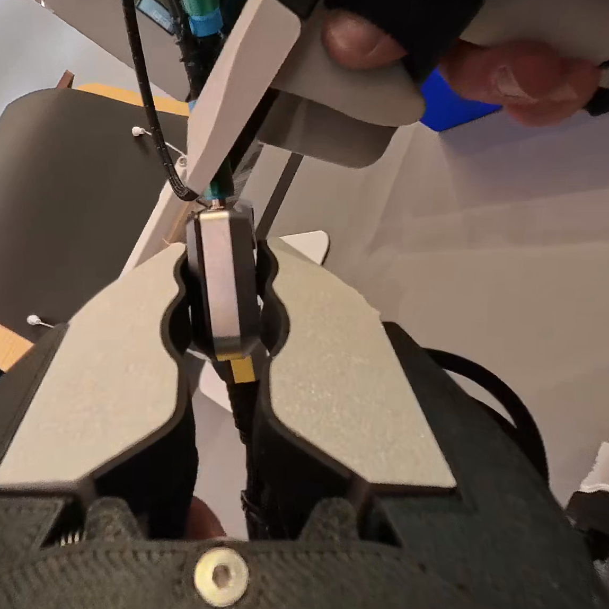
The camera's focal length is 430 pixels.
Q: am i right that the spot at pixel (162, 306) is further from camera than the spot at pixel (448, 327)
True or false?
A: false
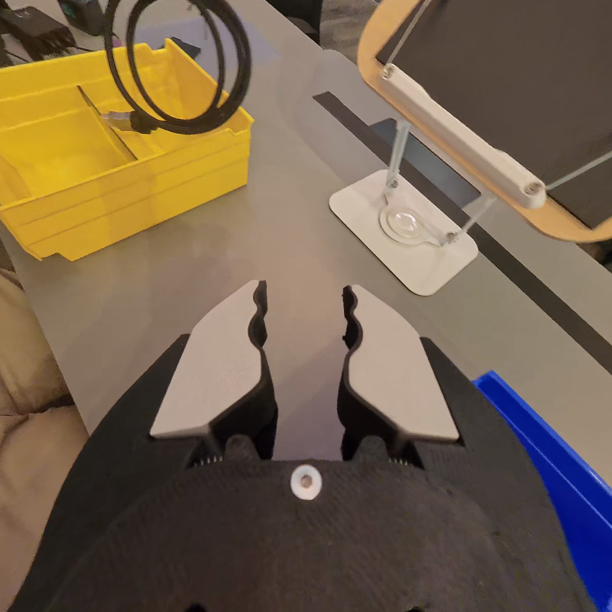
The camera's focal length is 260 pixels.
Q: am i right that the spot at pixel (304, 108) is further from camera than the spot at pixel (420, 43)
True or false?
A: true
